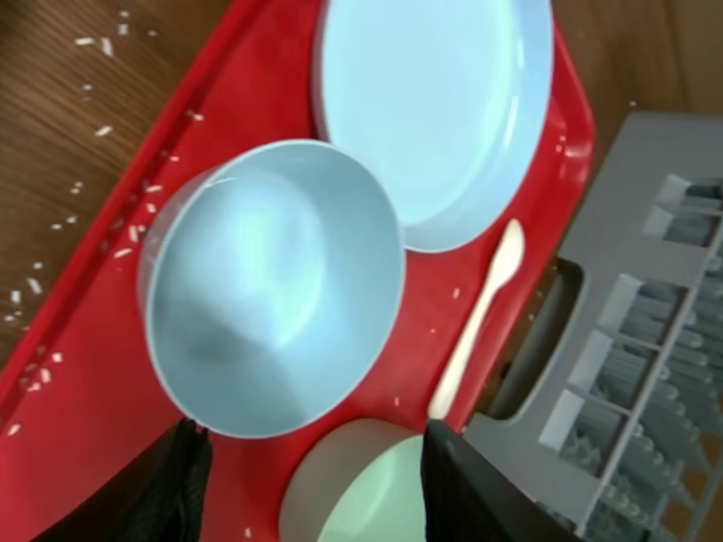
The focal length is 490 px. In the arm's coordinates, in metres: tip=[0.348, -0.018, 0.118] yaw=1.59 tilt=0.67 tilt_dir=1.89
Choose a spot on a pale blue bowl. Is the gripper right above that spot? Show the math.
Pale blue bowl: pixel (273, 262)
Going straight down, the gripper lands at: (118, 284)
Error right in the picture ≈ 0.072 m
Error up in the picture ≈ 0.000 m
Picture right, in the arm's axes = (cos(yaw), sin(yaw)) = (cos(1.59), sin(1.59)) = (-0.019, 1.000)
Picture up, in the arm's axes = (-sin(yaw), cos(yaw)) = (-1.000, -0.019)
Move = error right × picture right + error up × picture up = 0.072 × (-0.019, 1.000) + 0.000 × (-1.000, -0.019) = (-0.001, 0.072) m
Goal = tip + move = (0.348, -0.018) + (-0.001, 0.072) = (0.347, 0.054) m
Distance to move = √((-0.001)² + 0.072²) = 0.072 m
Lined up (within 0.02 m)? 0.072 ≥ 0.02, so no
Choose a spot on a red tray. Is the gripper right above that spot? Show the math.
Red tray: pixel (15, 481)
Going straight down, the gripper lands at: (118, 284)
Error right in the picture ≈ -0.046 m
Error up in the picture ≈ -0.072 m
Picture right, in the arm's axes = (cos(yaw), sin(yaw)) = (cos(1.59), sin(1.59)) = (-0.019, 1.000)
Picture up, in the arm's axes = (-sin(yaw), cos(yaw)) = (-1.000, -0.019)
Move = error right × picture right + error up × picture up = -0.046 × (-0.019, 1.000) + (-0.072) × (-1.000, -0.019) = (0.073, -0.045) m
Goal = tip + move = (0.348, -0.018) + (0.073, -0.045) = (0.421, -0.063) m
Distance to move = √(0.073² + (-0.045)²) = 0.086 m
Lined up (within 0.02 m)? 0.086 ≥ 0.02, so no
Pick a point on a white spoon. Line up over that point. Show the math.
White spoon: pixel (506, 261)
Going straight down, the gripper lands at: (118, 284)
Error right in the picture ≈ 0.269 m
Error up in the picture ≈ -0.028 m (as if seen from straight overhead; perspective puts the point's pixel above the landing spot)
Picture right, in the arm's axes = (cos(yaw), sin(yaw)) = (cos(1.59), sin(1.59)) = (-0.019, 1.000)
Picture up, in the arm's axes = (-sin(yaw), cos(yaw)) = (-1.000, -0.019)
Move = error right × picture right + error up × picture up = 0.269 × (-0.019, 1.000) + (-0.028) × (-1.000, -0.019) = (0.023, 0.270) m
Goal = tip + move = (0.348, -0.018) + (0.023, 0.270) = (0.371, 0.252) m
Distance to move = √(0.023² + 0.270²) = 0.271 m
Lined up before moving (within 0.02 m)? 0.271 ≥ 0.02, so no
